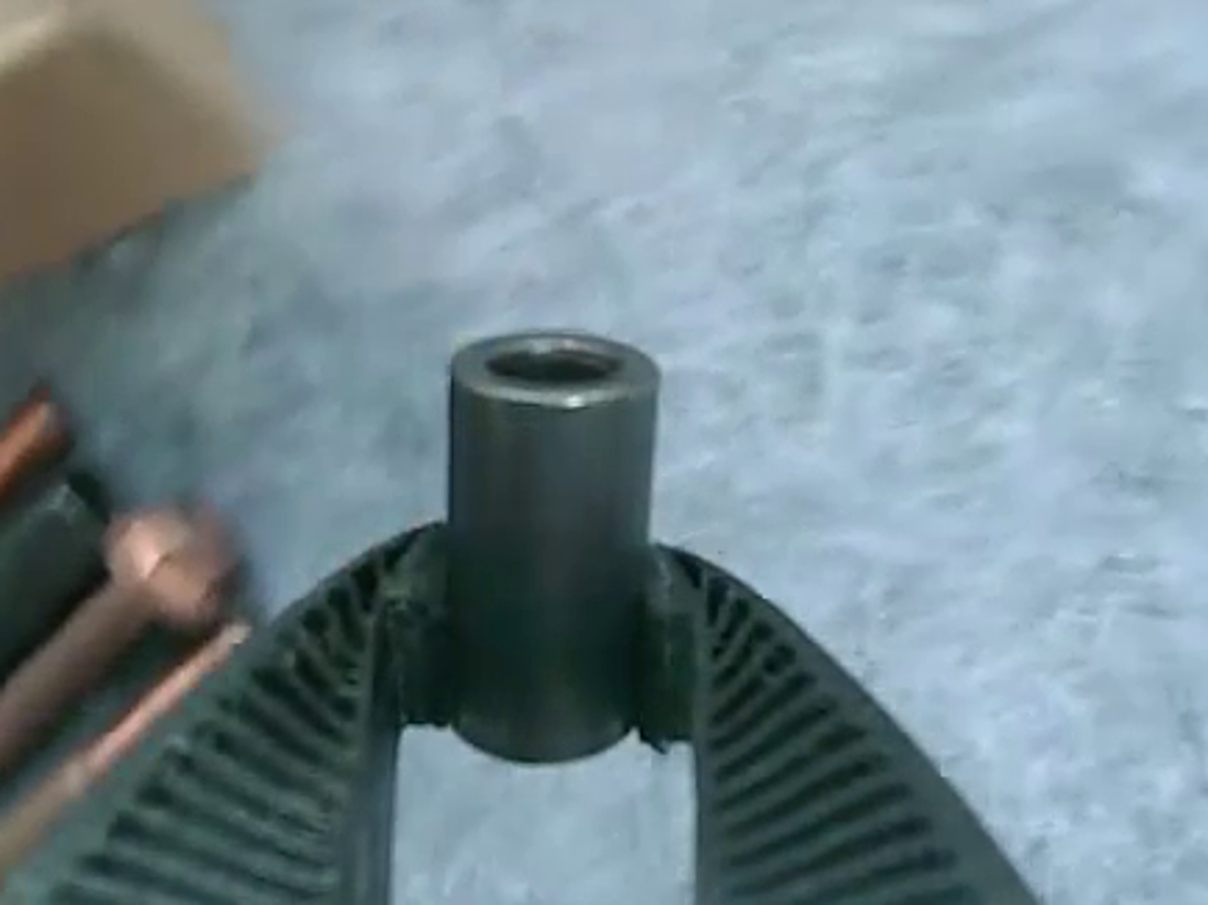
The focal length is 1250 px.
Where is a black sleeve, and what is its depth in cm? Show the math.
Location: (555, 541)
Edge pixels: (540, 762), (555, 333)
Size in the image = √((555 − 540)² + (762 − 333)²) = 429 px
True size ≈ 3.9 cm
Distance = focal length × true size / size in the image = 1250 × 3.9 / 429 = 11.4 cm
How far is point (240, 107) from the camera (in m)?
0.19
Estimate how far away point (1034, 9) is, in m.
0.18
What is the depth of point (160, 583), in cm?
17.4
